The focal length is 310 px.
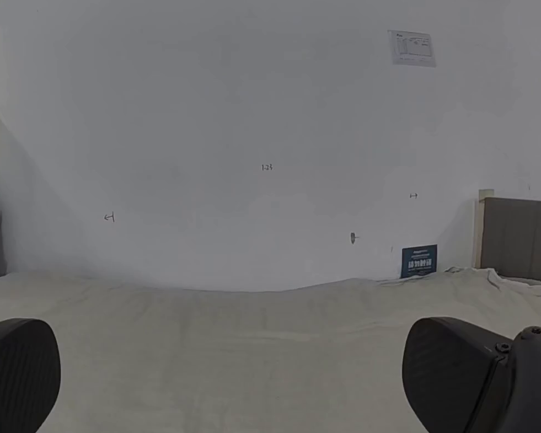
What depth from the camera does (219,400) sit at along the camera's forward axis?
52.2cm

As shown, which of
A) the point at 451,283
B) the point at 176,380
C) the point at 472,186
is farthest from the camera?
the point at 472,186

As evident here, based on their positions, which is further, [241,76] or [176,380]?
[241,76]

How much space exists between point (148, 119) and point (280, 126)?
1.723 feet

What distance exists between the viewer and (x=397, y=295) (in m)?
1.006

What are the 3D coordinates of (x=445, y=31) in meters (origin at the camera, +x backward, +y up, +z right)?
(-1.152, 0.820, 0.860)

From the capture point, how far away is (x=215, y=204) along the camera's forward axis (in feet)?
3.851

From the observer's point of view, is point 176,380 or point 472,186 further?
point 472,186

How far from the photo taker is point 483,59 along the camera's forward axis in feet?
3.864

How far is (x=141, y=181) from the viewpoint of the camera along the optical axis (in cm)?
114.7

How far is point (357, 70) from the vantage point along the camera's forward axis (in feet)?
3.778

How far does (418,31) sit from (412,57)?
14.3cm

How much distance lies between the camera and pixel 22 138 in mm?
1091

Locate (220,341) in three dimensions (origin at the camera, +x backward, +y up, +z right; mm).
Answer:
(-751, -318, -118)

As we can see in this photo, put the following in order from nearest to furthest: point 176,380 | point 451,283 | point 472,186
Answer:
point 176,380 < point 451,283 < point 472,186

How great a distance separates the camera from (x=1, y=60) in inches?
40.30

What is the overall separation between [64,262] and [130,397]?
941 millimetres

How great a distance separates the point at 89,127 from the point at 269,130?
0.750m

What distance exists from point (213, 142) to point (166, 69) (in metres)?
0.359

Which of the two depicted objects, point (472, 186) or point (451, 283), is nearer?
point (451, 283)

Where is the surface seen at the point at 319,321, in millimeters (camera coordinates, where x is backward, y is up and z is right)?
(-868, -303, 143)

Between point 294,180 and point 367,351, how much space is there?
2.262ft

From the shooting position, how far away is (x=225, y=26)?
3.573 feet
